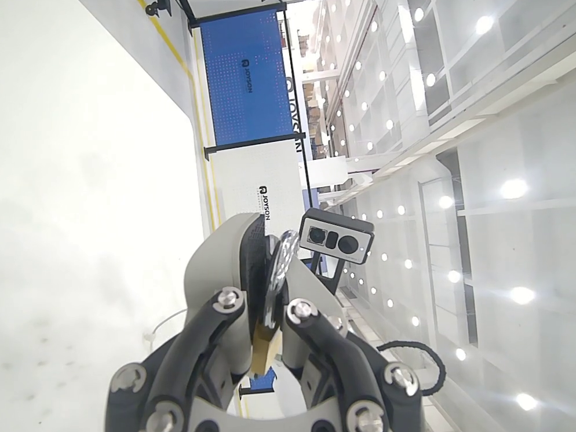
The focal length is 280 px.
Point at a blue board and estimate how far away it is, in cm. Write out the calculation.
Pixel: (243, 47)
Opposite edges: (238, 15), (254, 139)
Size in the image = √((254 − 238)² + (139 − 15)²) = 125 px
Physical size ≈ 129.5 cm
Distance = focal length × physical size ÷ size in the image = 280 × 129.5 ÷ 125 = 290.1 cm
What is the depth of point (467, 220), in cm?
606.9
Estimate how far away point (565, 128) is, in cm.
397.3
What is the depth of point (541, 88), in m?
4.213
